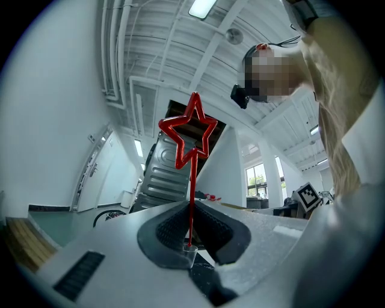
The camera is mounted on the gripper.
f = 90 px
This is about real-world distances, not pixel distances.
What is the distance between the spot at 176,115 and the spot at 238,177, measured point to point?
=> About 5.4 feet, straight-line.
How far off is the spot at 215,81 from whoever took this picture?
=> Maybe 4.2 feet.
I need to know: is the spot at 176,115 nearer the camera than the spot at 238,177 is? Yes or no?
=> No.
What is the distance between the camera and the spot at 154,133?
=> Depth: 7.6 feet.
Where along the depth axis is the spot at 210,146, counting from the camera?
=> About 7.3 feet from the camera.
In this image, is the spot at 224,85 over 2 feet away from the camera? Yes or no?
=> Yes.
